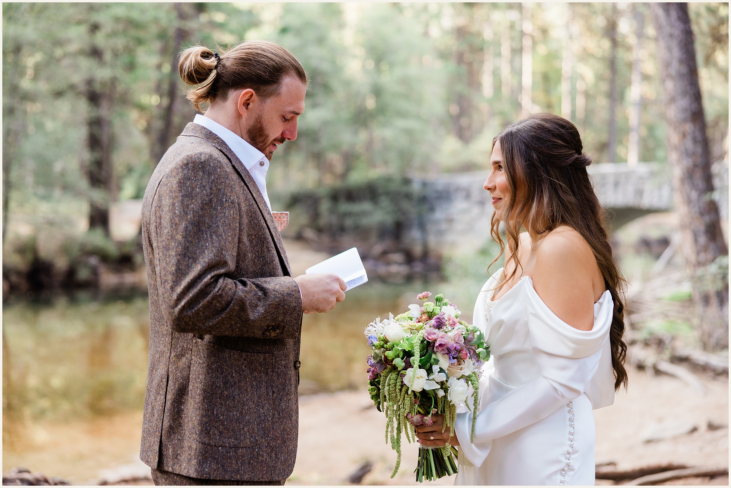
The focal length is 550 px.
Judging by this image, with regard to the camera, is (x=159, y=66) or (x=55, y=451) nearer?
(x=55, y=451)

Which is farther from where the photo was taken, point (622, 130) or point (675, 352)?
point (622, 130)

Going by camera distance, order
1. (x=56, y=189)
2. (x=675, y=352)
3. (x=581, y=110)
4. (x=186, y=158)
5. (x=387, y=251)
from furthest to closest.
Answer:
(x=581, y=110) → (x=387, y=251) → (x=56, y=189) → (x=675, y=352) → (x=186, y=158)

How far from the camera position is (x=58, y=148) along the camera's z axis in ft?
44.3

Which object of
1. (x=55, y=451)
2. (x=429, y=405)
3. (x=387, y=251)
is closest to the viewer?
(x=429, y=405)

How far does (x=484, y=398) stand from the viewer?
2.15 m

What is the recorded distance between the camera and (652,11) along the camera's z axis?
251 inches

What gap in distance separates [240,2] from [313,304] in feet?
71.5

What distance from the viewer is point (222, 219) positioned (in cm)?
154

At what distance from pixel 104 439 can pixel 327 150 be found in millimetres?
15746

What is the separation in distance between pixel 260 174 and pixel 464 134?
32.7m

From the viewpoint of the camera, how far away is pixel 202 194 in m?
1.53

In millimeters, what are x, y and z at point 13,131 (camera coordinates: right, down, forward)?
(-8159, -2611, 12766)

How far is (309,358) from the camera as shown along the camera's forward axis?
997 centimetres

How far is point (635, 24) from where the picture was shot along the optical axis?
21406 millimetres

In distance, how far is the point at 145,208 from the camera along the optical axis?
64.9 inches

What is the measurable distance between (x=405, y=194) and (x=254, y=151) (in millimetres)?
19905

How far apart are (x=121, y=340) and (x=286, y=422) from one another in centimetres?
1008

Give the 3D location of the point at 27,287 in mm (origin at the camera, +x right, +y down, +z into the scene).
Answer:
(-8809, 1132, 14367)

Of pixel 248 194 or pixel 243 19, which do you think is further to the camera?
pixel 243 19

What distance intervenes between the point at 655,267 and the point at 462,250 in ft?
19.6

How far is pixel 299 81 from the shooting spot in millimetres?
1882

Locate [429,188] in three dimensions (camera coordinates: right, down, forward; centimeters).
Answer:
(247, -216, 2130)
